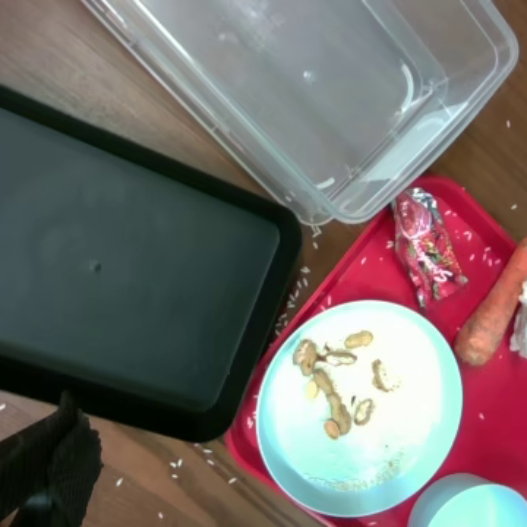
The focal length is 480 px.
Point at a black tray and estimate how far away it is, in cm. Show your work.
Location: (78, 270)
Endpoints: (12, 391), (113, 137)
Span in the image = sqrt((113 - 12)^2 + (391 - 137)^2) = 273 px
Real span ≈ 19.4 cm
Depth = focal length * real span / span in the image = 480 * 19.4 / 273 = 34.1 cm
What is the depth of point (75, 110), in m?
0.346
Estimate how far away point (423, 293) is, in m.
0.426
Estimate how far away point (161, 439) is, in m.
0.377
